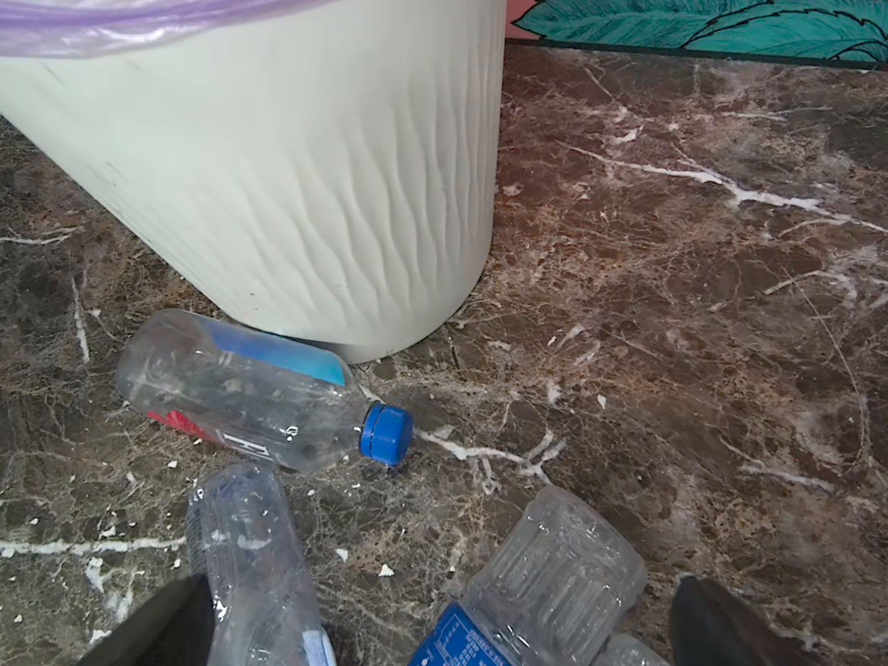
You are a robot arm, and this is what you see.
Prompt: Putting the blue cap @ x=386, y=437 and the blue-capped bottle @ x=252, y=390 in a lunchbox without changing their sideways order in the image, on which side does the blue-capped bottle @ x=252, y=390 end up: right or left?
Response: left

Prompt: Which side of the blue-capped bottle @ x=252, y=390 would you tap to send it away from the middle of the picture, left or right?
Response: right

